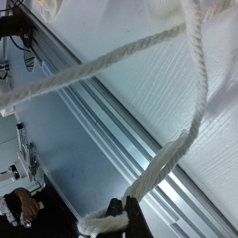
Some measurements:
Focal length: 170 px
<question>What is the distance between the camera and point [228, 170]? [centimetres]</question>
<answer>15.8 centimetres</answer>
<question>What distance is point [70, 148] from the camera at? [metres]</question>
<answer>0.389 metres</answer>
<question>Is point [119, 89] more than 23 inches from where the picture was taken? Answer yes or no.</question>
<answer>no</answer>
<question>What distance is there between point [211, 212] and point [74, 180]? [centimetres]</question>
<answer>36.2 centimetres</answer>
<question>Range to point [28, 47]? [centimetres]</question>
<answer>39.4 centimetres</answer>
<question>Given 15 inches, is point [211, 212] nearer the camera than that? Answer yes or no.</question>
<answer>yes</answer>
